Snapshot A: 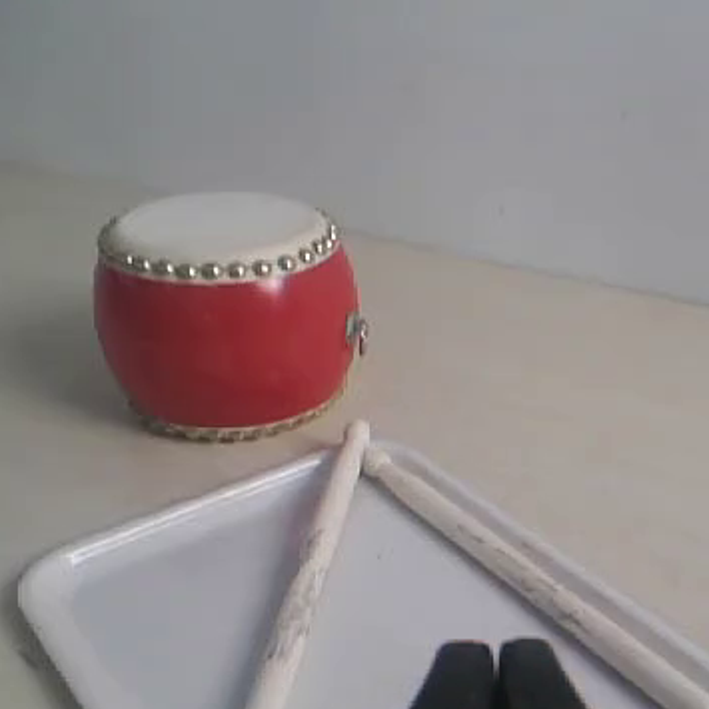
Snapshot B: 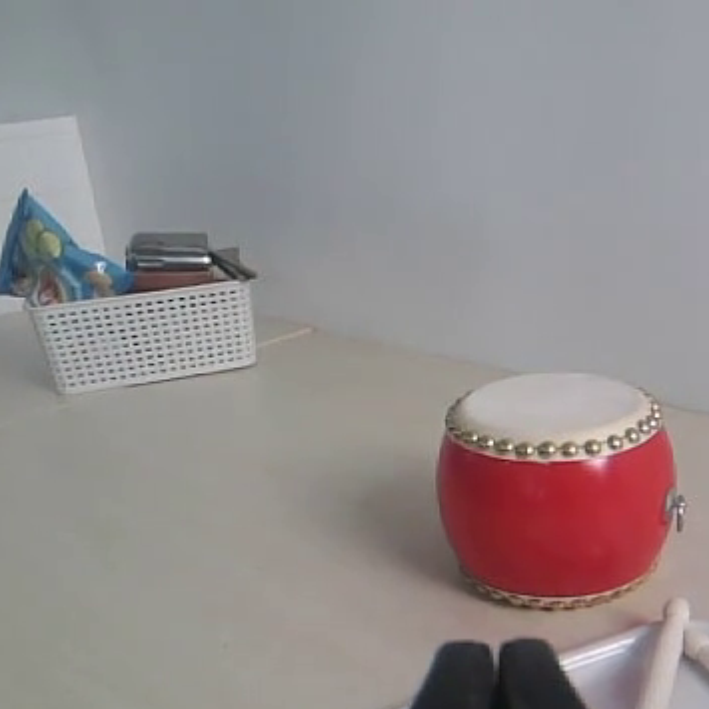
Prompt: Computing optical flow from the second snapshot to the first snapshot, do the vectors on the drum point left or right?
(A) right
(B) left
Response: (B)

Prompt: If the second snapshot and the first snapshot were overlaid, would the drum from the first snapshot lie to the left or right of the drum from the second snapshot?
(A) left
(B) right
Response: (A)

